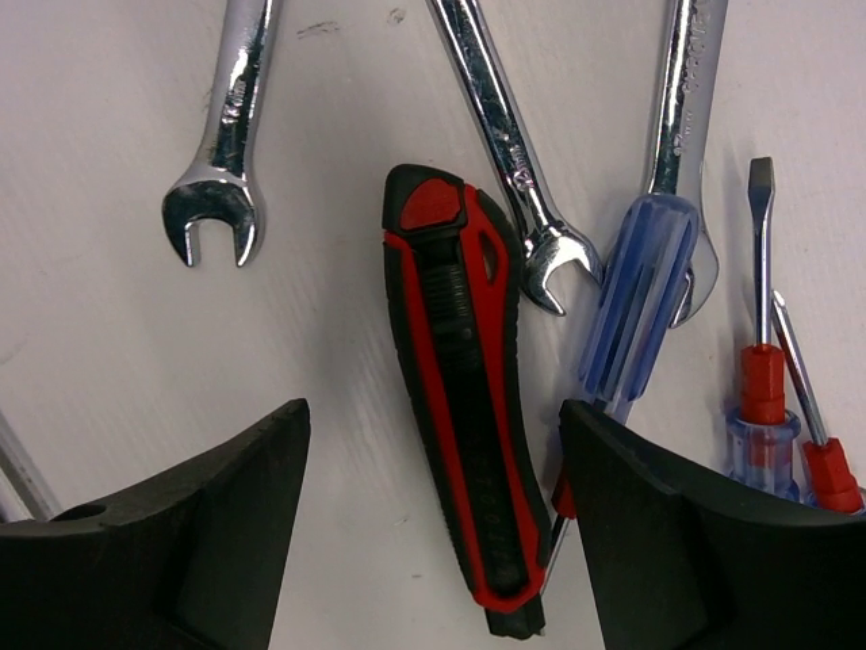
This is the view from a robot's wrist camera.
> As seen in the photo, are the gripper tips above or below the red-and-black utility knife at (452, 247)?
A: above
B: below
B
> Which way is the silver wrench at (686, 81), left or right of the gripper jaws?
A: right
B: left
A
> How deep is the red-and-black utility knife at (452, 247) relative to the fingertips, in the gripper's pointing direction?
1.0 inches
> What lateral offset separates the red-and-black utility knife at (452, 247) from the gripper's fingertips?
Right 0.2 inches
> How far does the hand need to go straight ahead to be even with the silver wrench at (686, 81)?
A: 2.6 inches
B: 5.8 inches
A
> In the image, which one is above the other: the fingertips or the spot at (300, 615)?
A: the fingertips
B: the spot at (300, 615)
A
